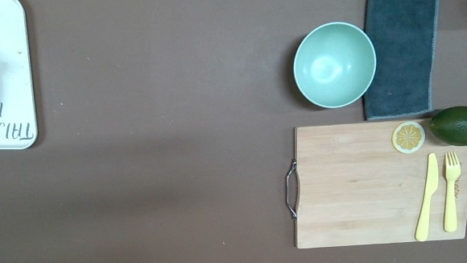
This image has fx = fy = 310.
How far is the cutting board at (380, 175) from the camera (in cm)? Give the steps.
True size ≈ 23.4 cm
Edge pixels: (377, 122), (384, 243)
Size in the image = √((384 - 377)² + (243 - 122)²) = 121 px
Distance = focal length × true size / size in the image = 310 × 23.4 / 121 = 60.0 cm
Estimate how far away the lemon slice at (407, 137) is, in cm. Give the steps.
True size ≈ 5.8 cm
Edge pixels: (396, 149), (420, 125)
Size in the image = √((420 - 396)² + (149 - 125)²) = 34 px
Distance = focal length × true size / size in the image = 310 × 5.8 / 34 = 52.9 cm
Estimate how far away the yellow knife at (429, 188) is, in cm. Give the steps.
True size ≈ 16.4 cm
Edge pixels: (421, 241), (435, 156)
Size in the image = √((435 - 421)² + (241 - 156)²) = 86 px
Distance = focal length × true size / size in the image = 310 × 16.4 / 86 = 59.1 cm
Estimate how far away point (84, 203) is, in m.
0.594
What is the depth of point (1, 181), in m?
0.586
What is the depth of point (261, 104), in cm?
55.8
